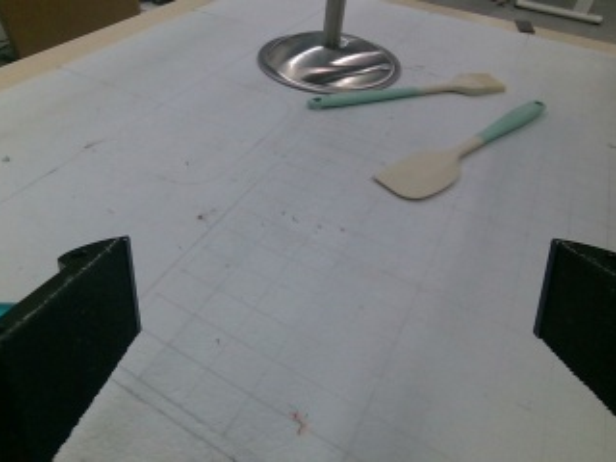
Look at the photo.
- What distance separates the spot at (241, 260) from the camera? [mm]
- Close to 240 millimeters.
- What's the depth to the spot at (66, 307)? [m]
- Close to 0.069 meters.
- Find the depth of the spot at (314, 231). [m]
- Looks like 0.261 meters.
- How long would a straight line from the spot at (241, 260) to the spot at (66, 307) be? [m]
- My estimate is 0.172 meters.
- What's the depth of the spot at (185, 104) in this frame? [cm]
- That's 35.6 centimeters.
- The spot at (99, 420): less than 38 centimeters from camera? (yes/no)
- yes
